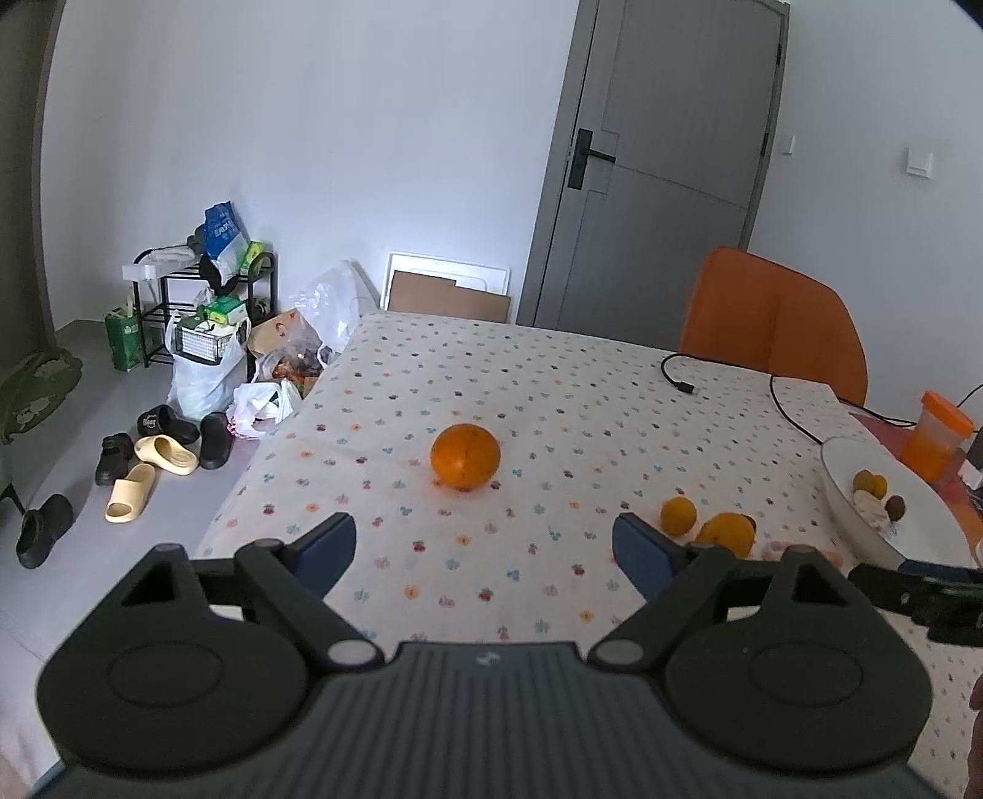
<question>If you nudge a selection box from the larger orange fruit seen at (x=466, y=456) to the small orange fruit seen at (x=732, y=531) on this image using arrow keys, do you press right or left?</question>
<answer>Right</answer>
<question>If a tool must reach the larger orange fruit seen at (x=466, y=456) from the side facing the small orange fruit seen at (x=732, y=531), is that right or left, from the camera's view?</question>
<answer>Right</answer>
